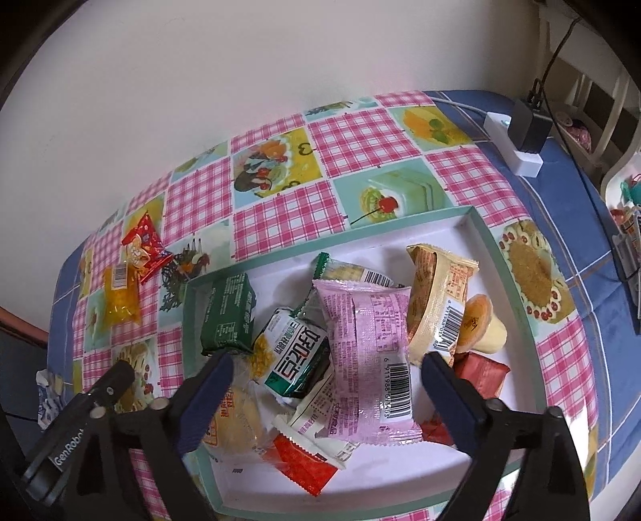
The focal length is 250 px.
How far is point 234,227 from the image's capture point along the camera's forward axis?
275 millimetres

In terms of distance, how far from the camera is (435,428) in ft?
0.455

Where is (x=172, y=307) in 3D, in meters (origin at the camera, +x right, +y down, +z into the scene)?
(-0.181, 0.030, 0.253)

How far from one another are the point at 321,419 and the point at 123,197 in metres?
0.534

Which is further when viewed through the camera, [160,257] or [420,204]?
[160,257]

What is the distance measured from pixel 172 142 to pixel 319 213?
308 millimetres

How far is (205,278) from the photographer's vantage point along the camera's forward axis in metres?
0.225

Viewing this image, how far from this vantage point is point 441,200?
0.233 m

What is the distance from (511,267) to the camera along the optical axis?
189 mm

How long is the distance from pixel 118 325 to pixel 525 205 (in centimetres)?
57.0

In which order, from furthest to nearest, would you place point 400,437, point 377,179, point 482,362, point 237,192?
point 237,192, point 377,179, point 482,362, point 400,437

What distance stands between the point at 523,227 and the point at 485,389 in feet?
0.576

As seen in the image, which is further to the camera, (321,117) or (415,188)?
(321,117)

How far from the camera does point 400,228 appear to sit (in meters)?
0.209

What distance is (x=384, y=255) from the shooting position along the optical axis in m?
0.220

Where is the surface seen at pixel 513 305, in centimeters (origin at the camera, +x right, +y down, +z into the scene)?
(15.7, 1.9, 16.1)

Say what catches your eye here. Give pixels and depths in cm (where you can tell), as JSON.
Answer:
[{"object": "yellow jelly cup", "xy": [480, 329], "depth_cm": 14.3}, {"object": "tan packet", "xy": [436, 301], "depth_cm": 15.3}, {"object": "pink packet", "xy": [366, 357], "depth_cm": 12.7}, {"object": "red packet", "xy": [146, 247], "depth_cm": 25.8}, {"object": "black plug", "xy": [521, 136]}, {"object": "green packet", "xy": [228, 317], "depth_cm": 19.0}]

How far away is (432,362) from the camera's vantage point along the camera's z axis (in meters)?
0.091
